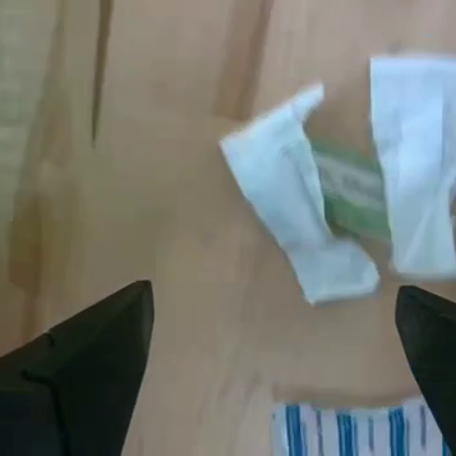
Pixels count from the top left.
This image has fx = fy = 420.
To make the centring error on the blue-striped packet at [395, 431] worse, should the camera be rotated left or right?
left

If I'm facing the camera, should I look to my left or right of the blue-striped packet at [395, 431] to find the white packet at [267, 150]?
right

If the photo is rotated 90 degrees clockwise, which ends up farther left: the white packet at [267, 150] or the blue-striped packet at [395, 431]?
the blue-striped packet

